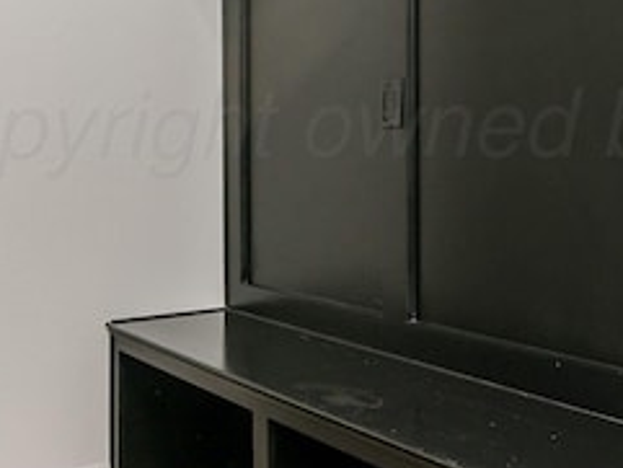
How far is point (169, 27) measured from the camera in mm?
2649

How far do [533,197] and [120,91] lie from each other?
4.35 feet

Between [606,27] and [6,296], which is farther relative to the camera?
[6,296]

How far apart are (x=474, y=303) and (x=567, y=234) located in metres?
0.30

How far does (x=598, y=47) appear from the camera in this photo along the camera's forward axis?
65.6 inches

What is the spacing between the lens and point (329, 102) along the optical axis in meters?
2.36

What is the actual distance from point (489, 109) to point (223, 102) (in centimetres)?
112

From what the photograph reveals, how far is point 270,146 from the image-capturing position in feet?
8.59

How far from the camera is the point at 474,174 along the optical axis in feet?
6.40

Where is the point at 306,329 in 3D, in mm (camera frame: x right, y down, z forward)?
(-19, 259, 2480)

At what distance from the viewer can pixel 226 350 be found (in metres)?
2.28

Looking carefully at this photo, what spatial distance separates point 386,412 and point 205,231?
120cm

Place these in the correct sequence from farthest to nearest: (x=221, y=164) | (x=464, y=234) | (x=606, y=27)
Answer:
(x=221, y=164) > (x=464, y=234) > (x=606, y=27)

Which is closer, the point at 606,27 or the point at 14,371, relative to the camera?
the point at 606,27

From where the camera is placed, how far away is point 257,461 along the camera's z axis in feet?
6.59

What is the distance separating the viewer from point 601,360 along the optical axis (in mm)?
1700

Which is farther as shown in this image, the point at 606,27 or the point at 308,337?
the point at 308,337

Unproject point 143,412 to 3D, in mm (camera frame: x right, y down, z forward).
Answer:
(-503, 520, 2629)

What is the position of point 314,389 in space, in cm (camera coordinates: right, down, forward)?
(0, 33, 193)

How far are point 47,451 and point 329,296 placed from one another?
0.93 m

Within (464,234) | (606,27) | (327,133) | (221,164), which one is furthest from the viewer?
(221,164)

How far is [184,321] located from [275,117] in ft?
2.20

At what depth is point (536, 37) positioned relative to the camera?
1.79 metres
